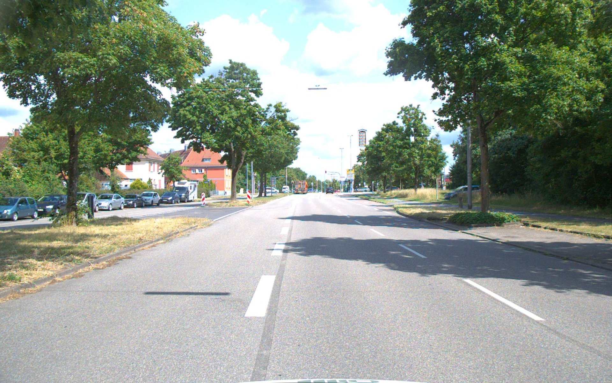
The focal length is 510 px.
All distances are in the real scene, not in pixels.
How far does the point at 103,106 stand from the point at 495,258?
44.3 feet

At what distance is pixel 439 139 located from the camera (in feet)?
239

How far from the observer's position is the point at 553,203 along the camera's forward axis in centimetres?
3422

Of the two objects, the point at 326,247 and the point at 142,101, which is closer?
the point at 326,247

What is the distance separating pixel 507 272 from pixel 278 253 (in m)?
5.46

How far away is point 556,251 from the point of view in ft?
44.0

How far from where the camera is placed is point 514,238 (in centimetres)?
1765

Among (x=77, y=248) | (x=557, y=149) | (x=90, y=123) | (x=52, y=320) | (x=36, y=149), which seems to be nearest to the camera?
(x=52, y=320)

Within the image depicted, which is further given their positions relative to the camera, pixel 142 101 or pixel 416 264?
pixel 142 101

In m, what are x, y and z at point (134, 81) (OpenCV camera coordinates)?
(-6.16, -3.55, 17.94)

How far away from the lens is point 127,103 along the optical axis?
17757 millimetres

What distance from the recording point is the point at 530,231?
62.0 feet

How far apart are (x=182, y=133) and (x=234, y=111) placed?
663cm

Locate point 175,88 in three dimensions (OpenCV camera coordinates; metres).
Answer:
(-5.28, -3.70, 20.08)

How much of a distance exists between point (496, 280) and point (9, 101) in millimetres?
19521

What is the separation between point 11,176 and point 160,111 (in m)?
22.4

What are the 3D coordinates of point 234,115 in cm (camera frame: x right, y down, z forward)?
(-704, -641, 4723)

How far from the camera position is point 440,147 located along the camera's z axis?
202 ft

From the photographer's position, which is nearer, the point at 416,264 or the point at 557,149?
the point at 416,264

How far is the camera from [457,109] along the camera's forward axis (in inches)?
955

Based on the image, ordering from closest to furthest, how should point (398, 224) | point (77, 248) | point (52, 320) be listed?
point (52, 320) < point (77, 248) < point (398, 224)

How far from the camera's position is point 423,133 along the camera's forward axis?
241 ft

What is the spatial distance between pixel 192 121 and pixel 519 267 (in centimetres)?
3962
